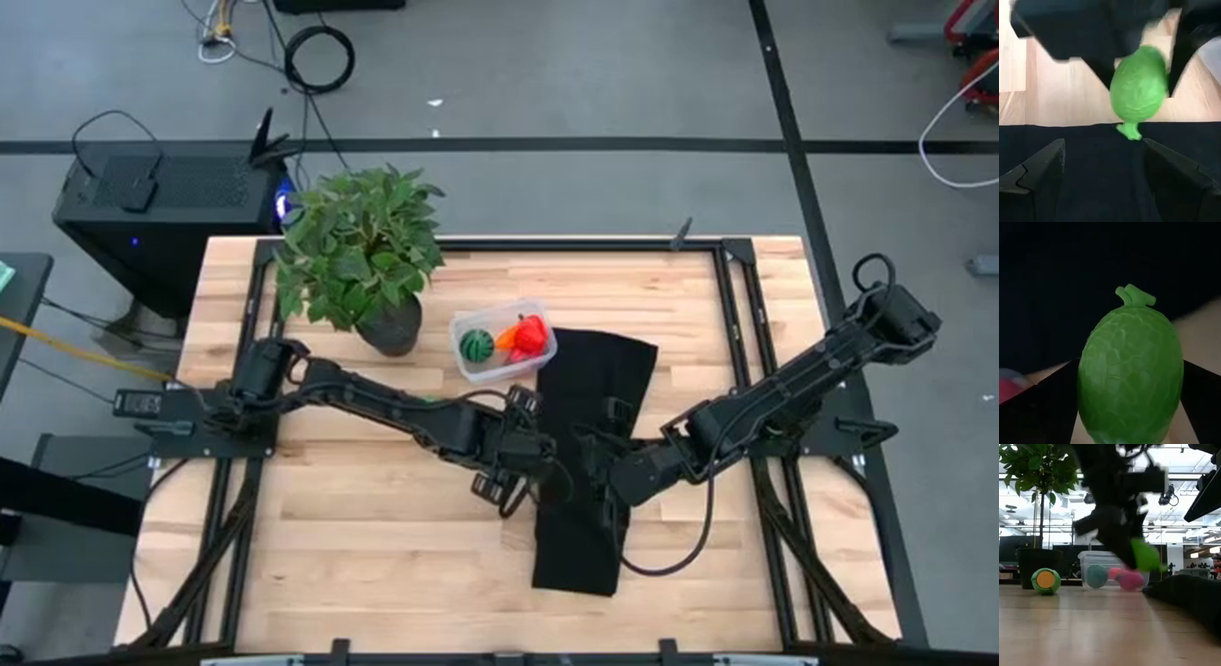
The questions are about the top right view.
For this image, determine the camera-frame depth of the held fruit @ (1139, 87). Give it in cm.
Along the camera's viewing axis, the held fruit @ (1139, 87) is 15.8 centimeters out.
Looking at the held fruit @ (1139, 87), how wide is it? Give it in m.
The held fruit @ (1139, 87) is roughly 0.047 meters across.
